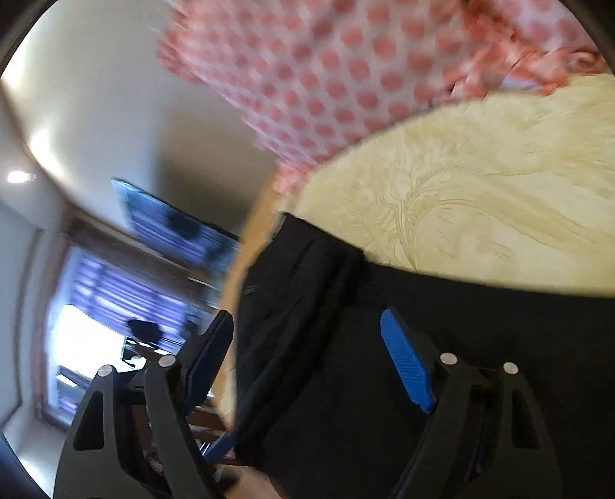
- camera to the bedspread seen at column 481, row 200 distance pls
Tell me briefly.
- That's 14.6 centimeters.
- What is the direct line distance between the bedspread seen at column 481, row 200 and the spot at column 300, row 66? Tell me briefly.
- Looks like 28.0 centimeters.
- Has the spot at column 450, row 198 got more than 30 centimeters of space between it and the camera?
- No
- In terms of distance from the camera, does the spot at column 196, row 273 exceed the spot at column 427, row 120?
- Yes
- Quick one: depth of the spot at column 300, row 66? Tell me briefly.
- The camera is 25.3 centimeters from the spot at column 300, row 66.
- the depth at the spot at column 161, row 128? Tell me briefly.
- Estimated at 59.6 centimeters.
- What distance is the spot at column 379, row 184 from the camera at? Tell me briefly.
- That's 25.6 centimeters.
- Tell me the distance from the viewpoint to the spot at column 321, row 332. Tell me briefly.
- About 21.6 centimeters from the camera.
